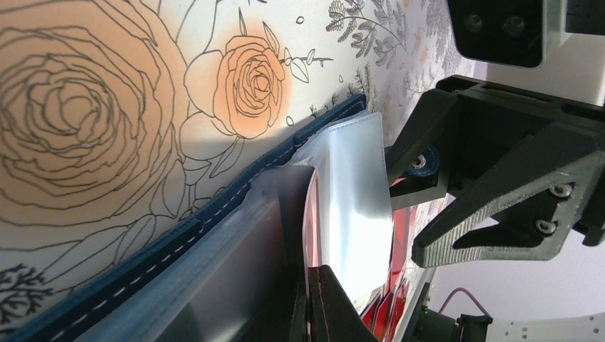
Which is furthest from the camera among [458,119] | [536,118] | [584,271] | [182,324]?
[584,271]

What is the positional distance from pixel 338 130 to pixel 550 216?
99mm

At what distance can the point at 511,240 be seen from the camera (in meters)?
0.14

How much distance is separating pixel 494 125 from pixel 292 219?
121mm

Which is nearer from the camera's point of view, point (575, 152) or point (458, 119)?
point (575, 152)

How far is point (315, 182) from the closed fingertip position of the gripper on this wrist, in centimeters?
3.1

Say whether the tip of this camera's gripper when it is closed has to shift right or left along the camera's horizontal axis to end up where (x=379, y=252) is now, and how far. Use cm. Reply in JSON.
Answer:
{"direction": "right", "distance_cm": 3.7}

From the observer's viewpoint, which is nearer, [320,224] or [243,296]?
[243,296]

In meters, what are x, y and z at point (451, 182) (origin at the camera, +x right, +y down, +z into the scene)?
(0.091, 0.007, 0.189)

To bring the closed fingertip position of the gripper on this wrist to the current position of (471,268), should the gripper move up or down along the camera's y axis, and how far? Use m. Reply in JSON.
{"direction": "down", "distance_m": 0.223}

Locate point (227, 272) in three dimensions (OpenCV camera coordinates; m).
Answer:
(-0.019, 0.026, 0.077)

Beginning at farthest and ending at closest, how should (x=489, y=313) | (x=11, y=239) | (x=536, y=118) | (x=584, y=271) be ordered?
(x=489, y=313), (x=584, y=271), (x=536, y=118), (x=11, y=239)

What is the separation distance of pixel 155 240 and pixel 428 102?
0.15 metres

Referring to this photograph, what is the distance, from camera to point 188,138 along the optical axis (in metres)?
0.07

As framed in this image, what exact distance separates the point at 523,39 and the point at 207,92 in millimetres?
131

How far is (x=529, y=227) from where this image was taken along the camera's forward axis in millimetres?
140

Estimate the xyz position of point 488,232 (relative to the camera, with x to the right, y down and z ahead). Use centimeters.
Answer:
(8.6, 2.9, 14.3)

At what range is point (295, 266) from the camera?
0.09 m

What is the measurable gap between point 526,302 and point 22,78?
3.192 ft

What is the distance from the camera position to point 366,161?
0.13m

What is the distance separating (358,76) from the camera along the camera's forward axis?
137 millimetres

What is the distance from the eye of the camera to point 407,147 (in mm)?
153

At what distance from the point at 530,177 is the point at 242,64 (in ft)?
0.37

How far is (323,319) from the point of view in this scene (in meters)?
0.06

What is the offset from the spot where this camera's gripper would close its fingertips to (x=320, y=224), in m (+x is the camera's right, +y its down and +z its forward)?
(0.005, -0.014, 0.024)

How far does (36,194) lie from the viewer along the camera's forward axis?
0.147 feet

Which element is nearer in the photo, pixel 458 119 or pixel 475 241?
pixel 475 241
